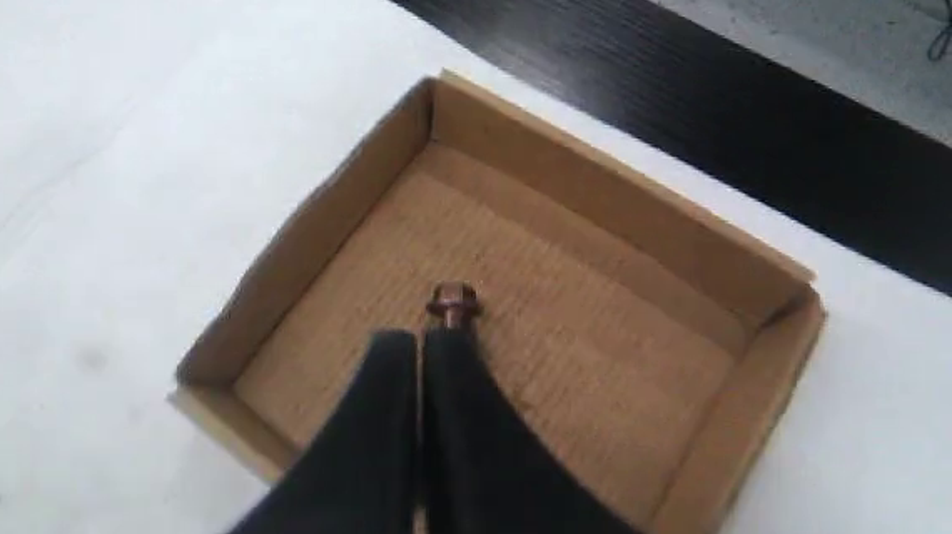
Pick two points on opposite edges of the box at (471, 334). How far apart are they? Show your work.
True span ≈ 16.7 cm
Endpoints: (279, 231), (744, 480)
Apparent span = √((744 − 279)² + (480 − 231)²) = 527 px
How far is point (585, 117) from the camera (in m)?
0.34
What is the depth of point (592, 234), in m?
0.32
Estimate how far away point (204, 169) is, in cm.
33.6
